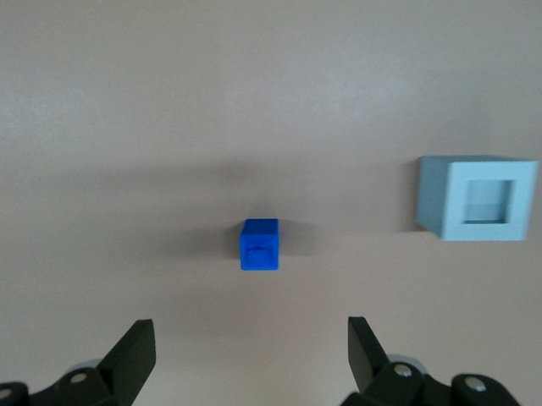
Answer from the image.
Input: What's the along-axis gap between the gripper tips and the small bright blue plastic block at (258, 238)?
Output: About 23.3 cm.
